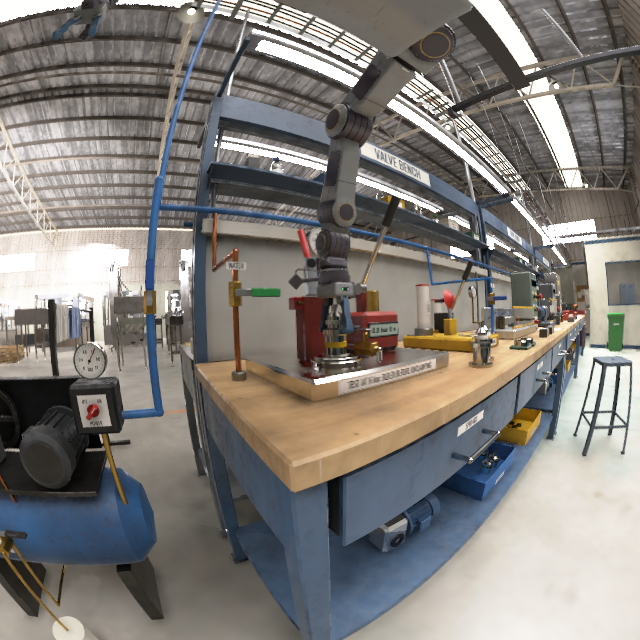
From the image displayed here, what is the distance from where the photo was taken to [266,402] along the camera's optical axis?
44.8 centimetres

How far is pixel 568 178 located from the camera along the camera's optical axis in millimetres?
7892

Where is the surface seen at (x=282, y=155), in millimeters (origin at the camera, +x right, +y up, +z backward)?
(-221, 970, -1418)

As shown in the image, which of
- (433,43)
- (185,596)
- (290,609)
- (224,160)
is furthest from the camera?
(224,160)

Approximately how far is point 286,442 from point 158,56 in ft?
28.530

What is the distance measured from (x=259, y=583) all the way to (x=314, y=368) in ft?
3.094

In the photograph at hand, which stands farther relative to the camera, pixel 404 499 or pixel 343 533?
pixel 404 499

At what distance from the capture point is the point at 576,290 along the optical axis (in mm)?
6990

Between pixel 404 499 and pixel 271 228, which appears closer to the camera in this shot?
pixel 404 499

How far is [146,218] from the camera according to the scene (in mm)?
12367

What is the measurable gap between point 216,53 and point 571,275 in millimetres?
16280

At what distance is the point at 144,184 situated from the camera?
9651 mm

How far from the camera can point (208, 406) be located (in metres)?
0.702

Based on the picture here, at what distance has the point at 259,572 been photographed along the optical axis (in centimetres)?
60.0

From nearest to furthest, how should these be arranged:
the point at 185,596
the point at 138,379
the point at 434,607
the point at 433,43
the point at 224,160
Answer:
1. the point at 433,43
2. the point at 434,607
3. the point at 185,596
4. the point at 138,379
5. the point at 224,160

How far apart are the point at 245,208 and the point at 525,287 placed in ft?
48.930

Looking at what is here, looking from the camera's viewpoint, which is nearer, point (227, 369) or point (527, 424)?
point (227, 369)

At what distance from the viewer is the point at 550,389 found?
201.8 cm

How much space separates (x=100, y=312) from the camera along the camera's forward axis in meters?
12.124

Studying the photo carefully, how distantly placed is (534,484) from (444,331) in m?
1.167

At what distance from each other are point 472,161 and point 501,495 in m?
1.855

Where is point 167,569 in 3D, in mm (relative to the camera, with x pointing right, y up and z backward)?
(-620, -1014, -665)

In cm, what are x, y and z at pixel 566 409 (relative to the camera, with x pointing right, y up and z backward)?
(246.4, -89.5, -187.1)
